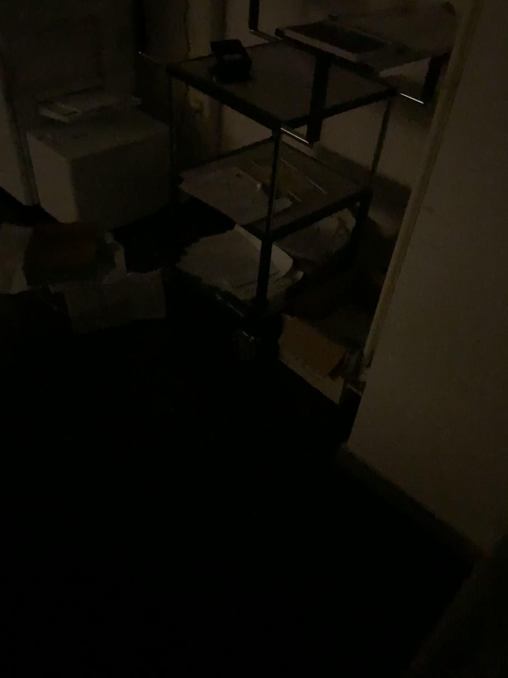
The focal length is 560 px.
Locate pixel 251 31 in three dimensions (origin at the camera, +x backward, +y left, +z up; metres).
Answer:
(-2.30, 0.01, 1.22)

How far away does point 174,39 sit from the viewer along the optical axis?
257 cm

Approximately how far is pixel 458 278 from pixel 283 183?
2.94ft

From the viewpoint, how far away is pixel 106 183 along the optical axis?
2.45 meters

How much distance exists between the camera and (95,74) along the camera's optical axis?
8.40ft

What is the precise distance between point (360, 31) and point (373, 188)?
0.83 meters

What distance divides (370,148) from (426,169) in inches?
38.6

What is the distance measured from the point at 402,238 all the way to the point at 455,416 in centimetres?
45

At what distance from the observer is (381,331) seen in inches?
57.2

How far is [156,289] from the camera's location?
7.66 ft

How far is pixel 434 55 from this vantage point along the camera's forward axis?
1334 mm

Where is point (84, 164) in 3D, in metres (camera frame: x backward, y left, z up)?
(-2.35, 0.70, 0.70)

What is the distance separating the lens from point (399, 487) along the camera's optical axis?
65.2 inches

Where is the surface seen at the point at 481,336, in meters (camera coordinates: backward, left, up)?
(-1.20, -0.49, -0.01)

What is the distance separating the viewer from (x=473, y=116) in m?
1.01

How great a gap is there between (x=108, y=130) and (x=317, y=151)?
97 centimetres

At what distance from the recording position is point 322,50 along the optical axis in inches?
48.6
